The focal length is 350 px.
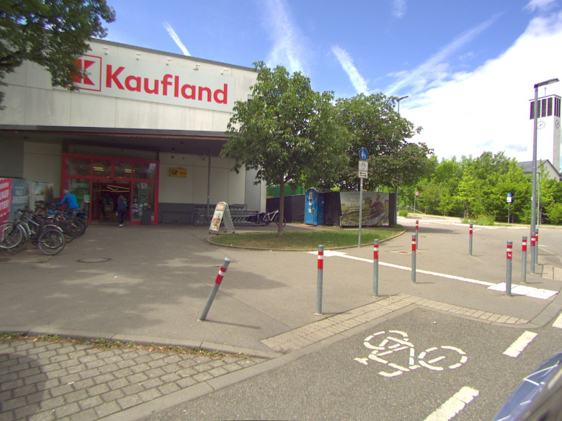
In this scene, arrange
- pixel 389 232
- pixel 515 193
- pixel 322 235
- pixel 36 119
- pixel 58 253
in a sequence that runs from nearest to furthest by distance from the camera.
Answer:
pixel 58 253 → pixel 322 235 → pixel 389 232 → pixel 36 119 → pixel 515 193

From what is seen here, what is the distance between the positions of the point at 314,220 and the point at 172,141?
9402 millimetres

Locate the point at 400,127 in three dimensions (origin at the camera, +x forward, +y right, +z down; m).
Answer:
(19.42, 6.47, -4.34)

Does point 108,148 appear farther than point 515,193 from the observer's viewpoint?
No

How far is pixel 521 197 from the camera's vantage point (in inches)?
1556

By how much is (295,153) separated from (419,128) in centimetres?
1171

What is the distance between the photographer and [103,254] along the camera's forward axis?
9160 millimetres

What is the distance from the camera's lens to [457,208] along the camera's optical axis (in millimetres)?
48938

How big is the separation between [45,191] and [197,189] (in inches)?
344

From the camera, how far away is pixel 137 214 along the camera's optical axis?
62.5 ft

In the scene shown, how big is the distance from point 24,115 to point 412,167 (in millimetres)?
22323

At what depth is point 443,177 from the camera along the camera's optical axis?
55.4 m

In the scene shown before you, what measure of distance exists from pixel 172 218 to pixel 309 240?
457 inches

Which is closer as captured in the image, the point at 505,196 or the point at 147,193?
the point at 147,193

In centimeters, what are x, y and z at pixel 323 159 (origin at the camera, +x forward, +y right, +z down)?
(1379, 164, -194)

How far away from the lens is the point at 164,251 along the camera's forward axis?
1000 centimetres

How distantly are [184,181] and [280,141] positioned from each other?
1048 cm

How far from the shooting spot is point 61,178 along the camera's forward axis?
17310 millimetres

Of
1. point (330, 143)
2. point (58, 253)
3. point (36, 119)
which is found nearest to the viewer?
point (58, 253)

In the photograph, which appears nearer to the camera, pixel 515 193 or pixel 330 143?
pixel 330 143

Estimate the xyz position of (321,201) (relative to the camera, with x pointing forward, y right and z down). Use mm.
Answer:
(21327, 2391, -528)

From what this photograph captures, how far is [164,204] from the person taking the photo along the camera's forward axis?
70.3ft

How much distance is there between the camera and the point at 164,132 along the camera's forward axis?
16.7 meters
